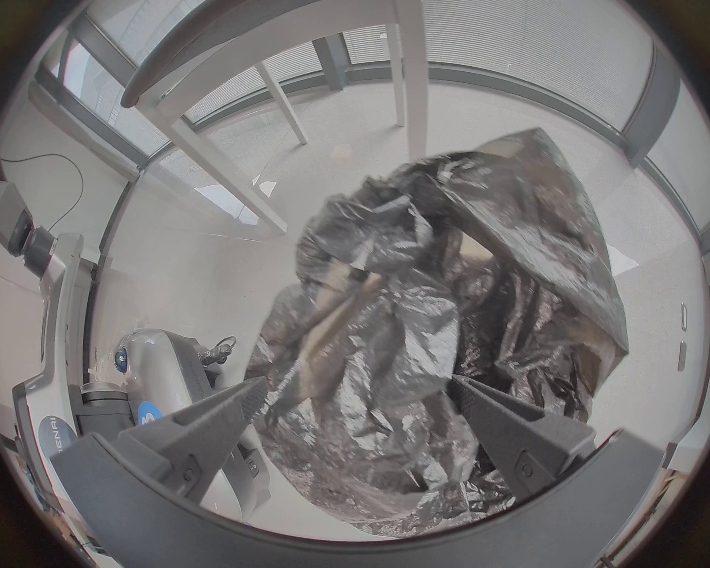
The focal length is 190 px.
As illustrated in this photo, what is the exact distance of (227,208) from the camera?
1.864ft

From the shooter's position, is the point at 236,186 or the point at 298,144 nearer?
the point at 236,186

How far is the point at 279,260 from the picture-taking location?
448 mm

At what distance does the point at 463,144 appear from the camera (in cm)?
42.8

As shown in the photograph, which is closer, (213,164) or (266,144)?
(213,164)

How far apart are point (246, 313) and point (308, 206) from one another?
1.025 feet

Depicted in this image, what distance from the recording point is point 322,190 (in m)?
0.478

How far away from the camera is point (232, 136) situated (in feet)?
2.490

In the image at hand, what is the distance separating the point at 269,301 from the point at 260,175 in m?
0.460

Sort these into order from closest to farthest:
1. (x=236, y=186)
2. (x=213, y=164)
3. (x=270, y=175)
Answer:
1. (x=213, y=164)
2. (x=236, y=186)
3. (x=270, y=175)

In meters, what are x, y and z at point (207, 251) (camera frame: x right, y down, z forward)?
(-0.487, -0.107, 0.533)

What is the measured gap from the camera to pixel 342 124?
0.551 meters

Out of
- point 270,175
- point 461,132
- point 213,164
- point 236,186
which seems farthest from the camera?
point 270,175

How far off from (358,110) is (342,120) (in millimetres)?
77

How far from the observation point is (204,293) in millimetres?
488

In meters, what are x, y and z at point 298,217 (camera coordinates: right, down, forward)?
(-0.144, -0.171, 0.469)

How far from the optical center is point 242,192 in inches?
11.91

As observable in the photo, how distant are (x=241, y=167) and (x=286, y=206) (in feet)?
1.278

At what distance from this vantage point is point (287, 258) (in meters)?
0.444

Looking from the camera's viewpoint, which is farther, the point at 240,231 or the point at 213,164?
the point at 240,231

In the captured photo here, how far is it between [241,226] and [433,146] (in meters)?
0.612

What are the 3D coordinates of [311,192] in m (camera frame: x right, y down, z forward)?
(-0.119, -0.250, 0.486)

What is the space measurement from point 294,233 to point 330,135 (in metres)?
0.390
